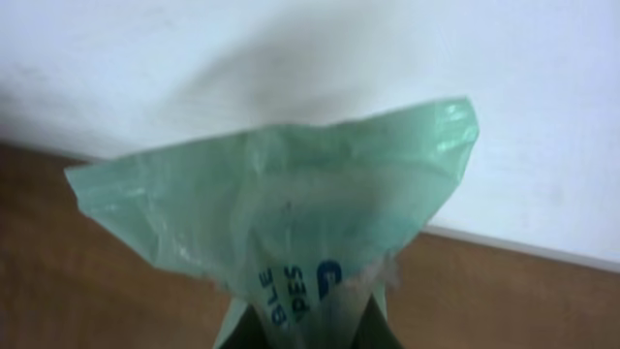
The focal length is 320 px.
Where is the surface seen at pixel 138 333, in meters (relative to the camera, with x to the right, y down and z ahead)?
(-0.175, 0.166, 0.323)

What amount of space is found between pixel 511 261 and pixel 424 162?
0.562 feet

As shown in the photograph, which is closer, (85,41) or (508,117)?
(508,117)

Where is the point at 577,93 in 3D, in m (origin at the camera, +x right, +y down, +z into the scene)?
(0.133, -0.039, 0.152)

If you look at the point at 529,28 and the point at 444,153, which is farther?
the point at 444,153

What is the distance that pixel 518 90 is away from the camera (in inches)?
6.35

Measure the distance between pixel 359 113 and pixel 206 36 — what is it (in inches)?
4.42

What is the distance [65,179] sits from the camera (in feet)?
1.575

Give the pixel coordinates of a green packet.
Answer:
(282, 207)

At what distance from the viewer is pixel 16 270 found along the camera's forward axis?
1.321 feet

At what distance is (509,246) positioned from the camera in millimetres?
290

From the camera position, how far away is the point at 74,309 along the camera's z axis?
13.96 inches

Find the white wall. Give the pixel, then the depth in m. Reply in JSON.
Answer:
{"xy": [292, 48], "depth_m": 0.188}

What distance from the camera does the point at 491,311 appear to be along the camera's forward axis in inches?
10.48

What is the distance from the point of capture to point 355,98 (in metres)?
0.204

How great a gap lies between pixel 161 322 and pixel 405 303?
24.7 cm

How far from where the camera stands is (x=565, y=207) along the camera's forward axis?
224mm

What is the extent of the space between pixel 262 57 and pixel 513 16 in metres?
0.136
